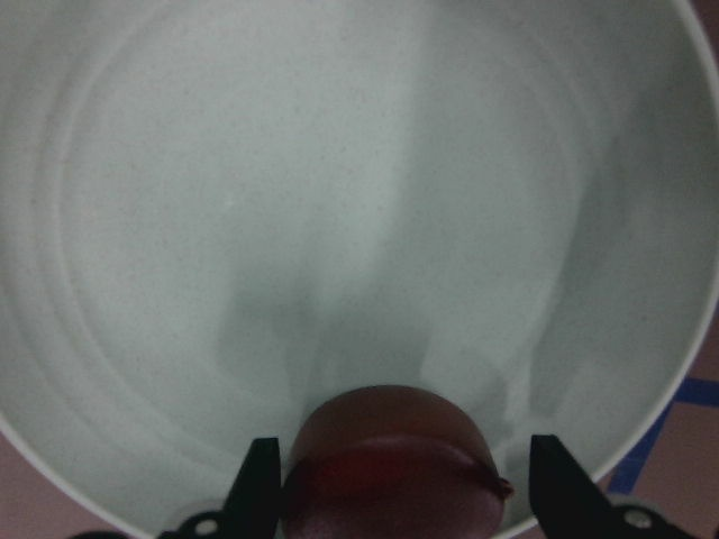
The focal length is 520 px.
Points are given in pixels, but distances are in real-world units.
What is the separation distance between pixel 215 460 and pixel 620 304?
5.31 inches

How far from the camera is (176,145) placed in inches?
5.42

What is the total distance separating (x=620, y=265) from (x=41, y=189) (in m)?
0.160

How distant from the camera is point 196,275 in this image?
15.0cm

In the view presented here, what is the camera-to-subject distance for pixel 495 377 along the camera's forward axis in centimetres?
16.8

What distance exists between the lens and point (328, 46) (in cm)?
13.2

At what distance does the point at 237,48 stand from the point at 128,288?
0.073 m

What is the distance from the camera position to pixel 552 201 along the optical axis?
0.491 ft

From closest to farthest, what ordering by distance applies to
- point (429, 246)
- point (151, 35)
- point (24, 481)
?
point (151, 35) < point (429, 246) < point (24, 481)

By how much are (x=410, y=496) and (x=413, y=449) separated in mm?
13

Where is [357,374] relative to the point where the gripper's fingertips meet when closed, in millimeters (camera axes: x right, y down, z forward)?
(-14, -25, 5)

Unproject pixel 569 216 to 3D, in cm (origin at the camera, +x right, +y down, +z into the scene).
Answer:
(5.9, -1.5, 15.1)

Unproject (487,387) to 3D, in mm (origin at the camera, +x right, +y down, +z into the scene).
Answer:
(40, 39, 169)

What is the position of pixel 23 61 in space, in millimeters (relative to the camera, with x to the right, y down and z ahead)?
(-78, -47, 118)

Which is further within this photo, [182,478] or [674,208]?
[182,478]

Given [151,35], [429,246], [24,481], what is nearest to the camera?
[151,35]

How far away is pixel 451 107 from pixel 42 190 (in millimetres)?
110

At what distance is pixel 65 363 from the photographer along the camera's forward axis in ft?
0.489

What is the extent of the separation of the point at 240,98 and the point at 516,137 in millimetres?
75

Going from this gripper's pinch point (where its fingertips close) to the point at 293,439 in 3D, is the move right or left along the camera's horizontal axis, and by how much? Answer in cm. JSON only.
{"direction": "left", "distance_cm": 3.5}

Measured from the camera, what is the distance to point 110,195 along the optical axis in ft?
0.461

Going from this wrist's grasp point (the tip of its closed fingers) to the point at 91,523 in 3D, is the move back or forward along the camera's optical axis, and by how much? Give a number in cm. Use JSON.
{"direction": "forward", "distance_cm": 2.2}

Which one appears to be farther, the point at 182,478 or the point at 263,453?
the point at 182,478

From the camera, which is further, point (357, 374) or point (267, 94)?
point (357, 374)

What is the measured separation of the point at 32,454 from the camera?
0.141 m

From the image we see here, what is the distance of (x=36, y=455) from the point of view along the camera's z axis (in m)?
0.141

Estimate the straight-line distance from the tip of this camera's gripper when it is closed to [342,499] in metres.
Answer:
0.032
